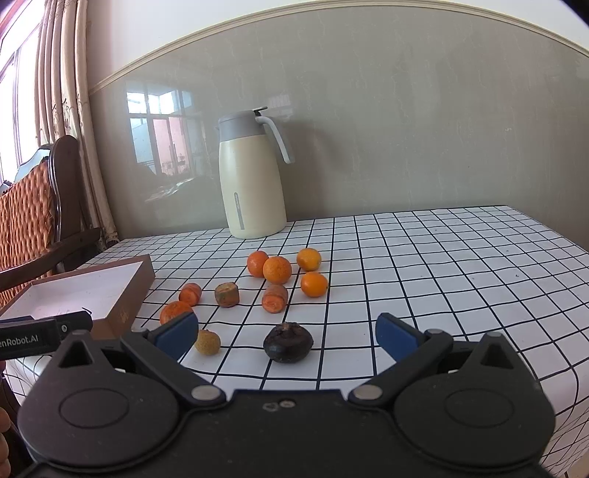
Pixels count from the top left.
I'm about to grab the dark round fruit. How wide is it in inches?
1.6 inches

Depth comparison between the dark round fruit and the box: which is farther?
the box

